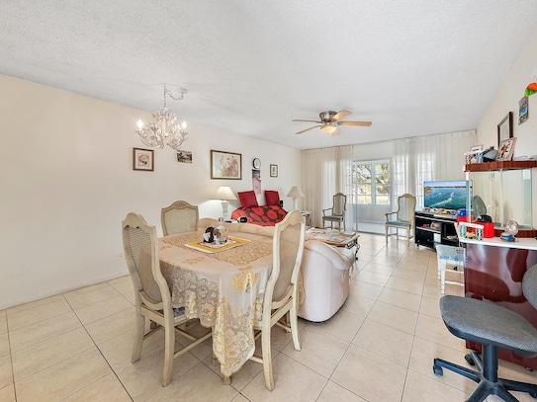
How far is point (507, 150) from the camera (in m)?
2.05
